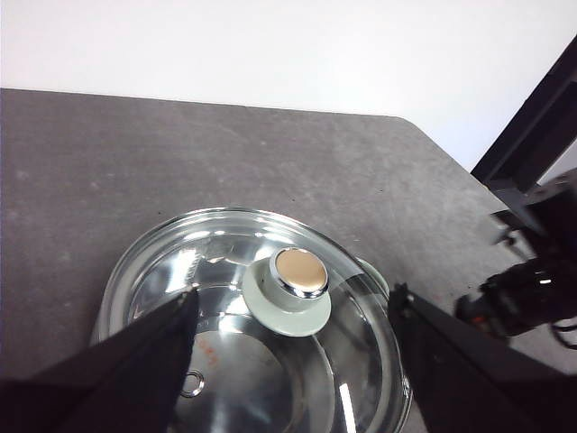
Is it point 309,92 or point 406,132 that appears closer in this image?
point 309,92

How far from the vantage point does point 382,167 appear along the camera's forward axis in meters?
0.902

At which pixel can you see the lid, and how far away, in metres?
(262, 316), 0.275 metres

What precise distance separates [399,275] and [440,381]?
0.565 metres

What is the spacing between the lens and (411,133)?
1.125 meters

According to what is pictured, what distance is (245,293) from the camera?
0.938ft

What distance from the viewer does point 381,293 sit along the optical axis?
387 millimetres

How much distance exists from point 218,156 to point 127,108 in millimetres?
175

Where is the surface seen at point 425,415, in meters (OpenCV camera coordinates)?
(0.034, 0.051, 0.107)

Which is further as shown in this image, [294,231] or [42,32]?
[42,32]

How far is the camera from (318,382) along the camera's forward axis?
400 millimetres

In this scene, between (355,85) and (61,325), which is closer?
(61,325)

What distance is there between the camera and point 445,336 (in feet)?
0.310

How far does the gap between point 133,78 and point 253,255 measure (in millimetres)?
469

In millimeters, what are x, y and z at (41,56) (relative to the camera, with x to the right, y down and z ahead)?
(-371, -236, 601)

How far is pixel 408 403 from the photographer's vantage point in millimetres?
304

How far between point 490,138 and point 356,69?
0.807 metres

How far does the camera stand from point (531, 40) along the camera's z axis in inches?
47.26
